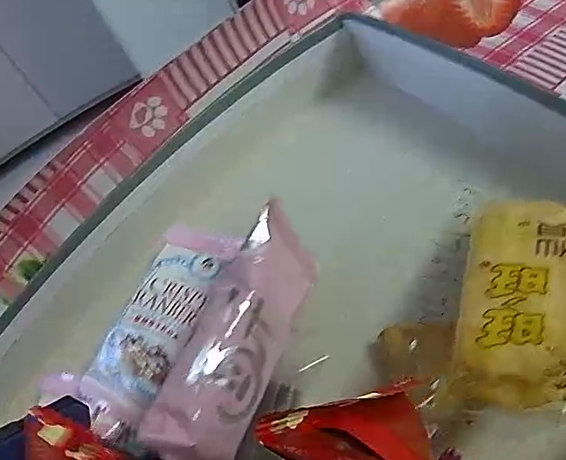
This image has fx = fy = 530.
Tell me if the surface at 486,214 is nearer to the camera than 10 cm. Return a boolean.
false
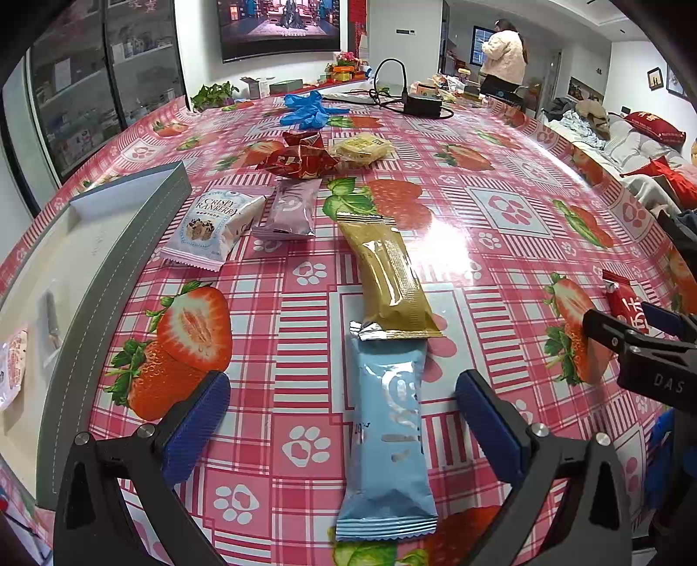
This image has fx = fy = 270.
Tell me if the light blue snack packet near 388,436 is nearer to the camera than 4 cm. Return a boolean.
false
